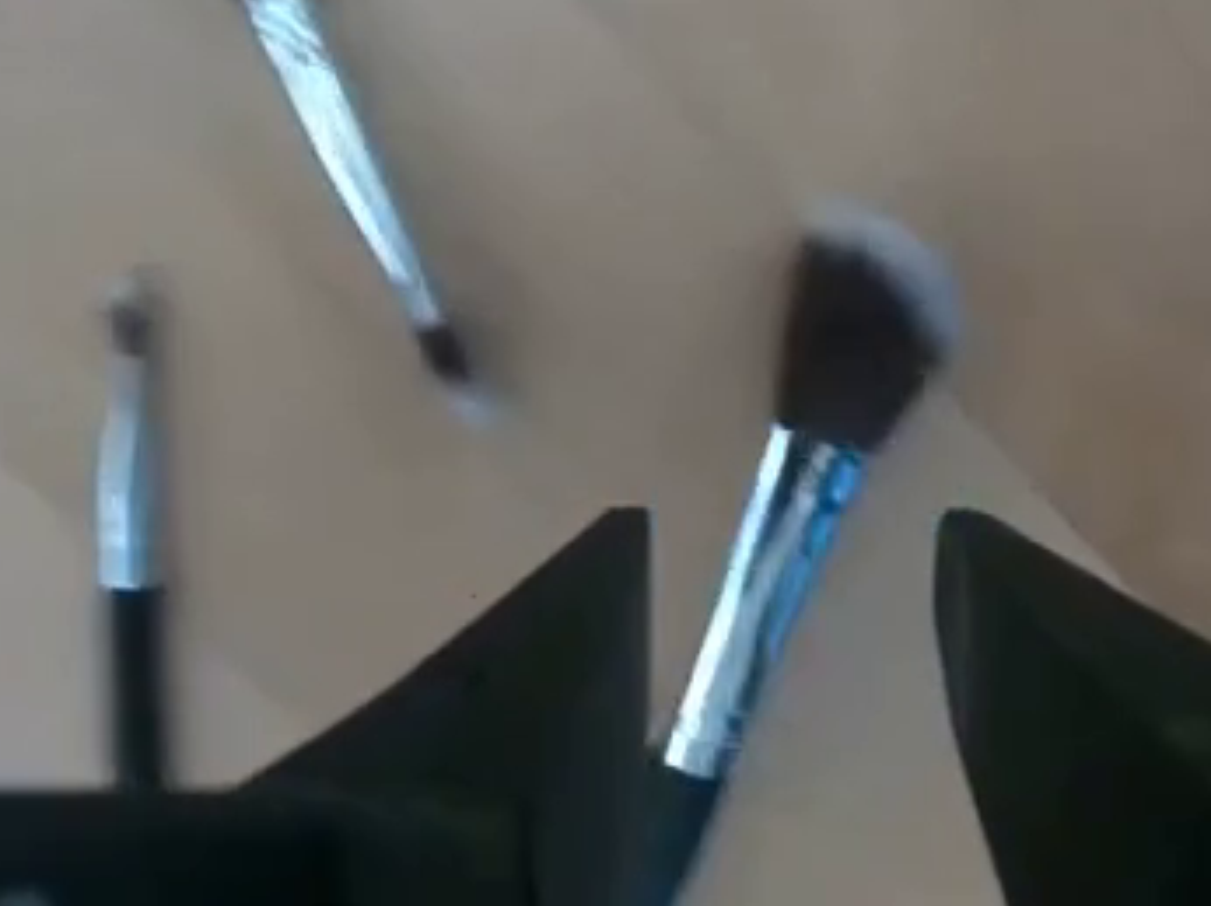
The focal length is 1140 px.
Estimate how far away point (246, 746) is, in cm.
14.7
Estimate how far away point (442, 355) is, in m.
0.14
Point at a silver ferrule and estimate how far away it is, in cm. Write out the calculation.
Position in the image: (813, 473)
Endpoints: (708, 778), (820, 442)
Apparent size = √((820 - 708)² + (778 - 442)²) = 354 px
Physical size ≈ 4.6 cm
Depth = focal length × physical size / apparent size = 1140 × 4.6 / 354 = 14.8 cm
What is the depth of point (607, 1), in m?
0.13
